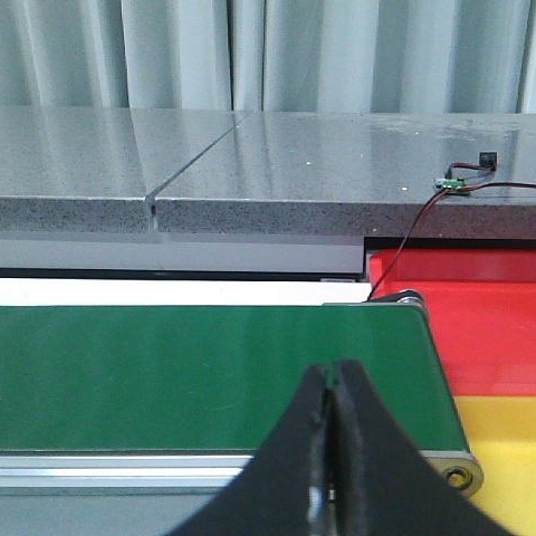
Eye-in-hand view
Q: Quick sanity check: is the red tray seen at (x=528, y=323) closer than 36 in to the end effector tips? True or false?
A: true
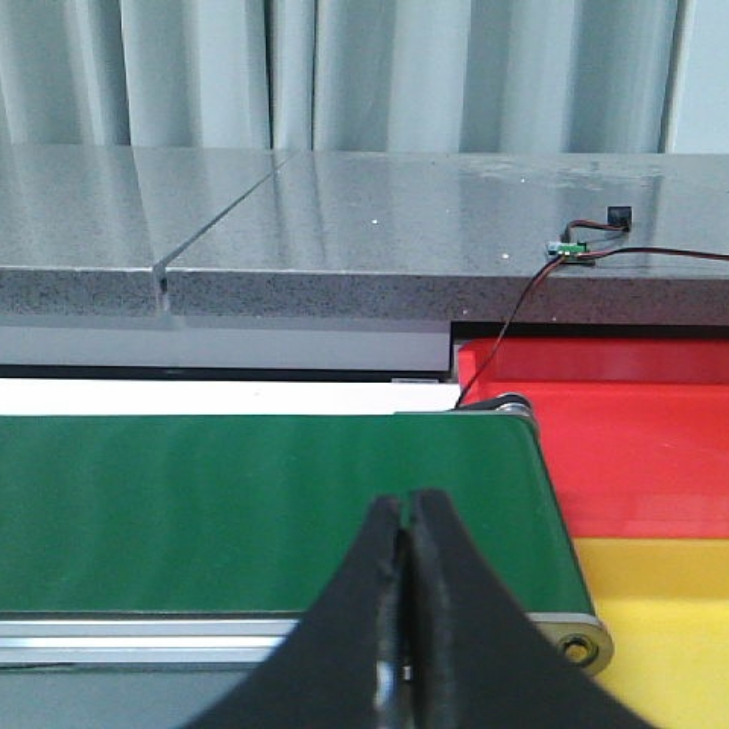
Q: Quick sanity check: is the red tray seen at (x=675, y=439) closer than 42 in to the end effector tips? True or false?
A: true
